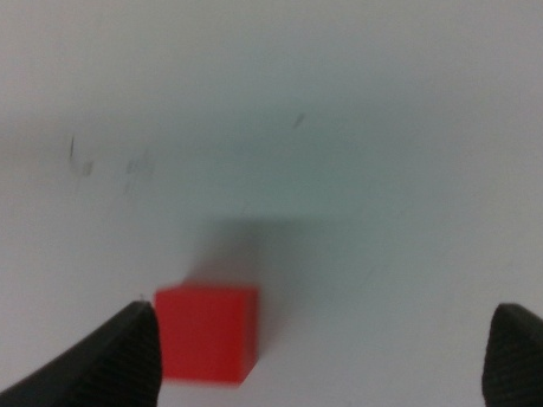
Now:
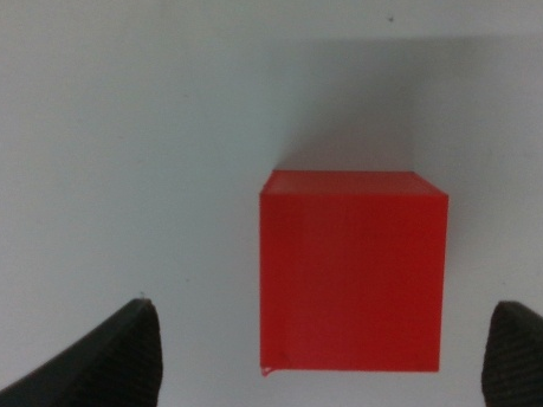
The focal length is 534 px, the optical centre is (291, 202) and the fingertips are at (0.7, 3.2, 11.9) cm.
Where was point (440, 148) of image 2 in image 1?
[271, 276]
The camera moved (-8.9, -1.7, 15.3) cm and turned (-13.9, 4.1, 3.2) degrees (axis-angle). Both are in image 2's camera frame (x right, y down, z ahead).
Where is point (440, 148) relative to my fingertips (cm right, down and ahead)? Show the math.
Match in image 1: (271, 276)
Lens distortion: small
Without the rotation = (271, 276) rotated by (13.9, -4.1, -3.2) degrees = (233, 148)
Shift in x = 233 - 440 = -207 px
Pixels from centre = 233 - 291 = -58 px
Depth = (focal length × move right - pixels from centre × move ahead) / shift = (534 × (-8.9) - (-58) × 15.3) / (-207) = (-4752.6 - (-887.4)) / (-207) = -3865.2 / (-207) = 18.7 cm
Right of the camera = (x - centre x) × depth / focal length = (440 - 291) × 18.7 / 534 = 5.2 cm
Down from the camera = (y - centre y) × depth / focal length = (148 - 202) × 18.7 / 534 = -1.9 cm
Offset = (right, down, depth) - fingertips = (5.2, -1.9, 18.7) - (0.7, 3.2, 11.9) = (4.5, -5.1, 6.8) cm
Between the fingers? no
